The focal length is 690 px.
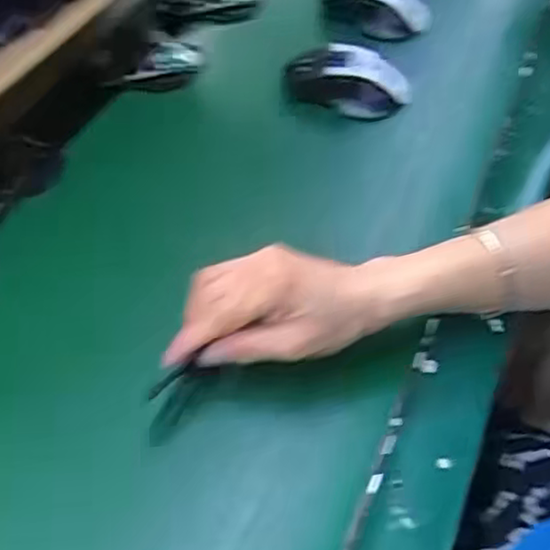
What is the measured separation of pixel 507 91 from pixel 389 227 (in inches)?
7.07

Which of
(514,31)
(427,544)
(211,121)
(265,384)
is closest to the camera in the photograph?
(427,544)

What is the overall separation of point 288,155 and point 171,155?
106 millimetres

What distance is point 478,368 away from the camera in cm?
45.2

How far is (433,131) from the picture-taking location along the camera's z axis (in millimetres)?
648

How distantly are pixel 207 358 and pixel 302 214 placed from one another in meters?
0.28

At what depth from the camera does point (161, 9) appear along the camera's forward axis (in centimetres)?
71.2

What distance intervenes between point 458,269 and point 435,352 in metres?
0.06

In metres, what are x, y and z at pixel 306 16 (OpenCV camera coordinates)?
(0.034, -0.281, 0.745)

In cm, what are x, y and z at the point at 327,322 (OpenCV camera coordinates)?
(3.1, 2.8, 40.2)

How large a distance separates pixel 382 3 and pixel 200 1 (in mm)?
193

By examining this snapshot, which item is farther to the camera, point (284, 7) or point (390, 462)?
point (284, 7)

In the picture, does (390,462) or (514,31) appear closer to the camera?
(390,462)

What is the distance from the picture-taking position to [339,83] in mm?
607

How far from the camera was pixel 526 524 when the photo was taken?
614 millimetres

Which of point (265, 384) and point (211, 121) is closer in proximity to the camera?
point (265, 384)

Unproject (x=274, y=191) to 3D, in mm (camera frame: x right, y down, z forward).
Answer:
(0, -78, 642)

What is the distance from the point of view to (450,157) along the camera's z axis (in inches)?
25.95

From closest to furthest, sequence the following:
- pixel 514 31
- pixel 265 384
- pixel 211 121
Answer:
1. pixel 265 384
2. pixel 211 121
3. pixel 514 31

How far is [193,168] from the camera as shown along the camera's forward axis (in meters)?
0.61

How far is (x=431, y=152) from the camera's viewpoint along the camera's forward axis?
65.1cm

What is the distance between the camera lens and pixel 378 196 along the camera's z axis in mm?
666

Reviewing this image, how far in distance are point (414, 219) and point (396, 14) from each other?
0.22 metres
